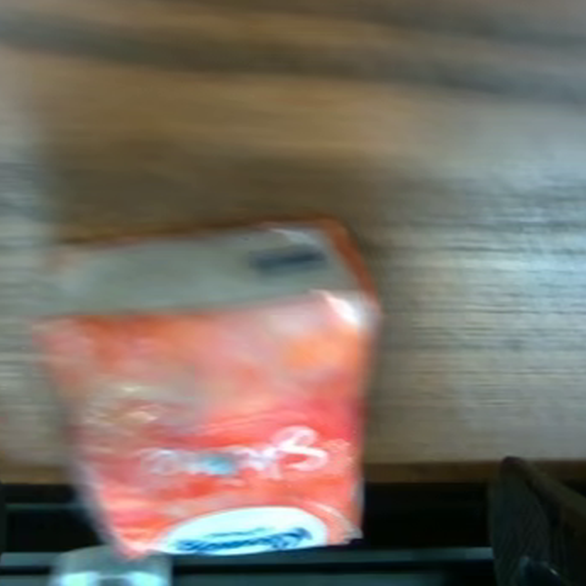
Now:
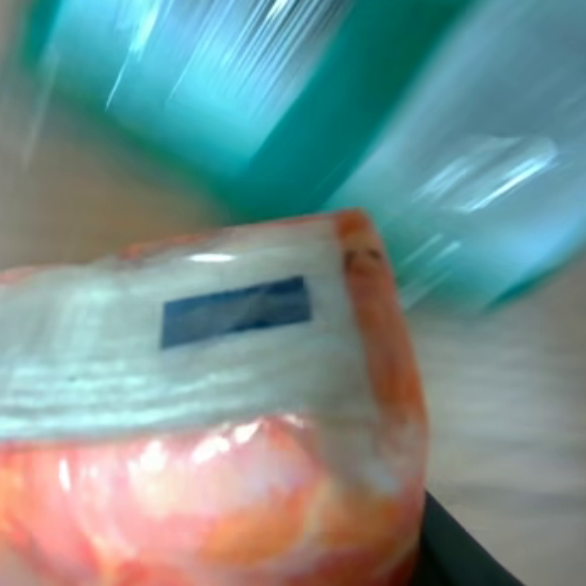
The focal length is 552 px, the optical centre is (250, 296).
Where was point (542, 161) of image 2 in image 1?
out of view
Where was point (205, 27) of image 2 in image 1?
out of view
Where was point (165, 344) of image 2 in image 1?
moved
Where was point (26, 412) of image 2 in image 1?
moved
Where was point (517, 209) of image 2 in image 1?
out of view
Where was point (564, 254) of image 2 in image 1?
out of view
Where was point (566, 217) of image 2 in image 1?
out of view
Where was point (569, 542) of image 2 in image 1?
out of view
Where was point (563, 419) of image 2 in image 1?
out of view
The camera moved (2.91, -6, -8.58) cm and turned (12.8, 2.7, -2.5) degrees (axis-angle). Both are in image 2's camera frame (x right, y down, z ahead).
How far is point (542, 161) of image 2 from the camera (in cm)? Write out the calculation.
Same point in image 1: out of view, so can't triangulate
Estimated depth: about 13.0 cm
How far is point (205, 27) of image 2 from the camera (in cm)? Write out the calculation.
Same point in image 1: out of view, so can't triangulate
Estimated depth: about 11.1 cm
